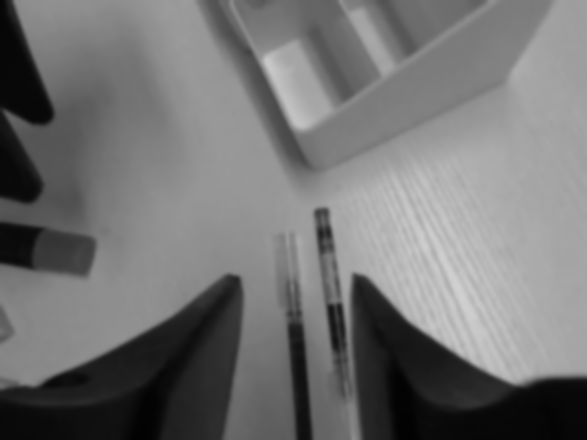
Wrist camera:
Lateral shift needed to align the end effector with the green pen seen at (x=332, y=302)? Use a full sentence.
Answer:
To be in line with the green pen seen at (x=332, y=302), the fingertips should slide 1.4 centimetres to the right.
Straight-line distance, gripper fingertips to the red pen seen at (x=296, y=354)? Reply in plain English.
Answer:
Distance from the fingertips to the red pen seen at (x=296, y=354): 16.4 centimetres.
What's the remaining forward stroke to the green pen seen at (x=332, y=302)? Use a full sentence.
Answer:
The approach depth from the fingertips to the green pen seen at (x=332, y=302) is about 7.8 centimetres.
